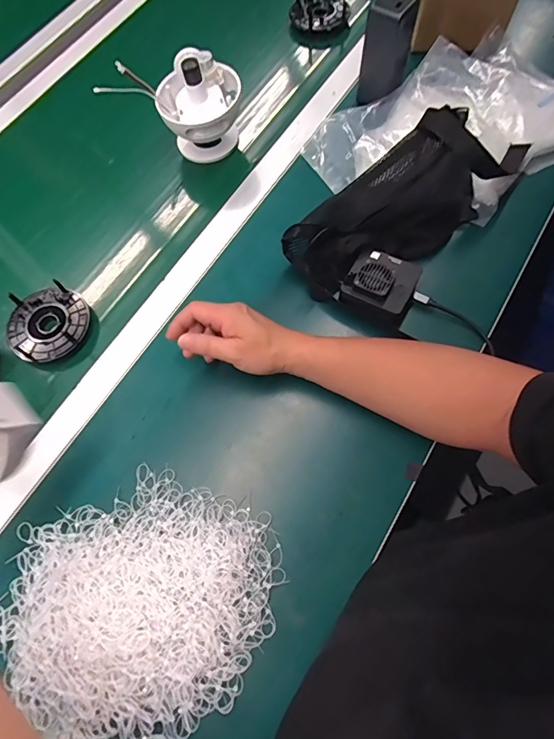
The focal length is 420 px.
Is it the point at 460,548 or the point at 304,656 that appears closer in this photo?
the point at 460,548

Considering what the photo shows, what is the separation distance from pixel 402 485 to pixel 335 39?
2.241ft

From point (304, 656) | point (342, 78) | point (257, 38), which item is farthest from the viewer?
point (257, 38)

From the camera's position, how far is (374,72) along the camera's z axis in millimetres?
561

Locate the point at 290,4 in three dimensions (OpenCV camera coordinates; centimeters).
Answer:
(2.2, -59.8, 70.5)

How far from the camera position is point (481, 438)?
40.8 cm

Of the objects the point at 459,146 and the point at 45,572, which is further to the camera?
the point at 459,146

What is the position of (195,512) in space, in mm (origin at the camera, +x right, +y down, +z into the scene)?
(-85, 148, 435)

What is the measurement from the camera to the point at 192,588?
1.296 feet

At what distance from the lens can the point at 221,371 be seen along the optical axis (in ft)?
1.606

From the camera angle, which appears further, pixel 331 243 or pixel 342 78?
pixel 342 78

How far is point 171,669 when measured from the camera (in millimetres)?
373

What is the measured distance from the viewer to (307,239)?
19.28 inches

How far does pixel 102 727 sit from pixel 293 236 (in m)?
0.523

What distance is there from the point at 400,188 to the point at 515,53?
26.1cm

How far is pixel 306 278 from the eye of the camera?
516 mm

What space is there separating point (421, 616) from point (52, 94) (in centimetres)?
93.3

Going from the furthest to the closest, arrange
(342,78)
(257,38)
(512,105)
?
(257,38) → (342,78) → (512,105)

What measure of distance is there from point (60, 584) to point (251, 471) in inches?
8.41

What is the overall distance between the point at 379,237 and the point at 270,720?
1.663 feet

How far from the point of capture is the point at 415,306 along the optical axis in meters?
0.518

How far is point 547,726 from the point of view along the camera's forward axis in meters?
0.180

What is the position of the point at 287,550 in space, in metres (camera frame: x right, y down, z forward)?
(0.011, 0.184, 0.426)
